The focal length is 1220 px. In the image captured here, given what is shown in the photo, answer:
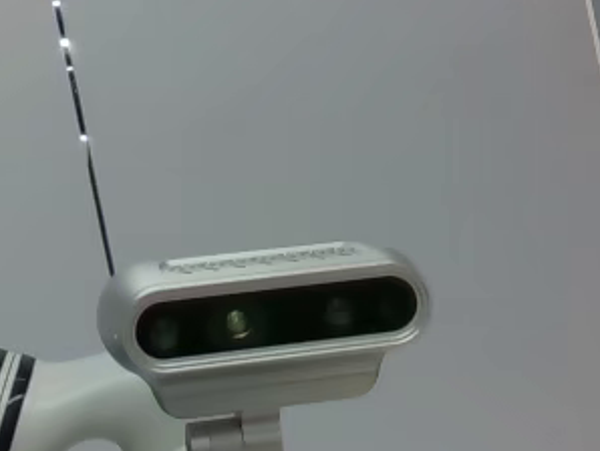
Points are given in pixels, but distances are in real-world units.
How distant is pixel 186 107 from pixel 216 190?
0.212 ft

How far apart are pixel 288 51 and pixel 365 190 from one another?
4.66 inches

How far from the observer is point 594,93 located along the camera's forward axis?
0.960m

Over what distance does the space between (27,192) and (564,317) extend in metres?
0.417

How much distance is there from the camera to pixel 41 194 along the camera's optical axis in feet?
2.836

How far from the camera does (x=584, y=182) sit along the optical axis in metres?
0.958

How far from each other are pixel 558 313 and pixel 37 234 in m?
0.399

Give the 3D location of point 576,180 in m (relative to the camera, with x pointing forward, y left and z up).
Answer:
(0.956, -0.210, 0.035)

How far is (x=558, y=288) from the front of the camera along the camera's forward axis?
3.127 ft

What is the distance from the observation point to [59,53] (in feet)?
2.845

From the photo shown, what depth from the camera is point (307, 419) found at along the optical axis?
0.911 m

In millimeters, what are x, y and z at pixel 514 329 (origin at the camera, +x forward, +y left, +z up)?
(946, -162, -79)

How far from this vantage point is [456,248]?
93.5 cm

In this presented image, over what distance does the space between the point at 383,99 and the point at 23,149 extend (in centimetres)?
27.1

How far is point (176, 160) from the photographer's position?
2.909 ft

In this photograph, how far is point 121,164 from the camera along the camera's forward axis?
87.8 cm

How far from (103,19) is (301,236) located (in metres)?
0.216

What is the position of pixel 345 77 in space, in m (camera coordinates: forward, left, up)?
(0.916, -0.034, 0.111)
